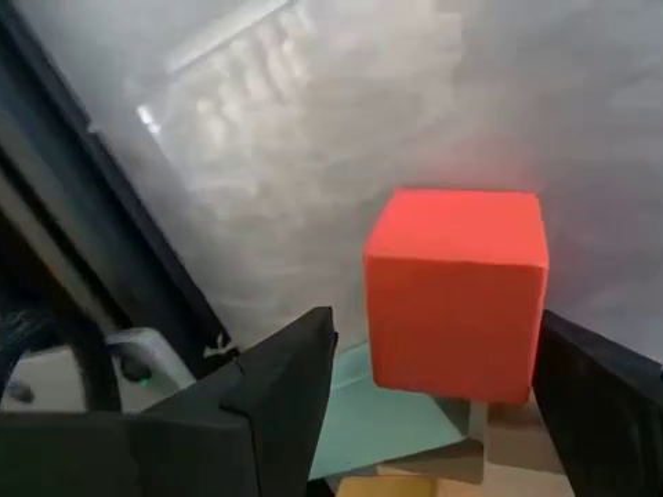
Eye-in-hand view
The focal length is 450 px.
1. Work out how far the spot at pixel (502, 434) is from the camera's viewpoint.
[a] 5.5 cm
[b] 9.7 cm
b
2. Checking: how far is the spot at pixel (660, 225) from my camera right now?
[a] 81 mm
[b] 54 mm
a
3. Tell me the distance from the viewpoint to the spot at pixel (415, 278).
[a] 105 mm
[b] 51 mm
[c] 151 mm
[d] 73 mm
d
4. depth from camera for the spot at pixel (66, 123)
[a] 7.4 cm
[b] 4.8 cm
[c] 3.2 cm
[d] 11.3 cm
d
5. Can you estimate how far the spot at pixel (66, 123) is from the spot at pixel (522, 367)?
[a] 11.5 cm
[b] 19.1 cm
a
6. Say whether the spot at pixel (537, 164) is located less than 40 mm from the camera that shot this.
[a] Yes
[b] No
b
